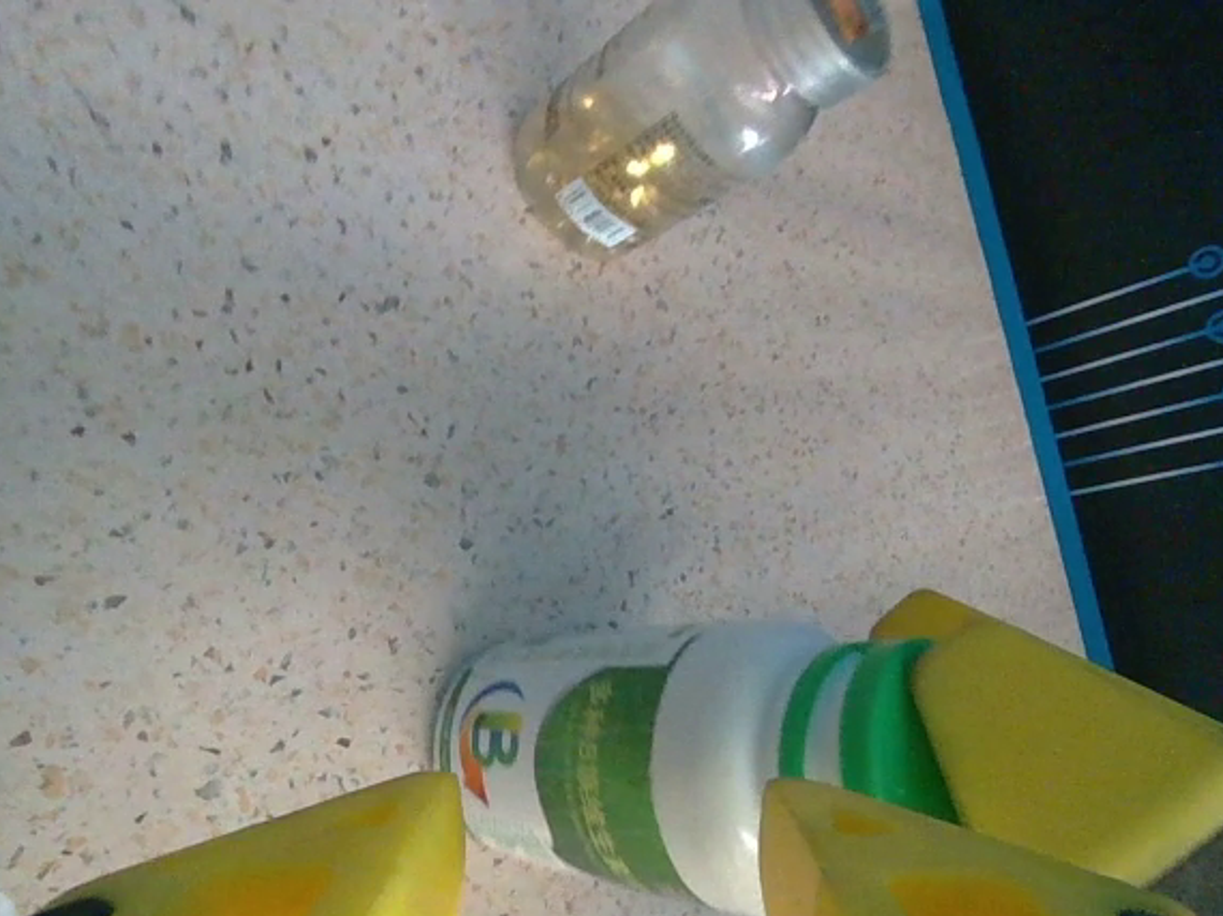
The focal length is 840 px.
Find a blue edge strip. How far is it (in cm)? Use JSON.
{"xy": [1058, 483], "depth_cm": 51.1}
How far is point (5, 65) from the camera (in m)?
0.156
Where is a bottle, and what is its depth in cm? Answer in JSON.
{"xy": [614, 756], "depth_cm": 14.3}
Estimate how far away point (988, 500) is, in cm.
41.4
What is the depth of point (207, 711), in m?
0.158
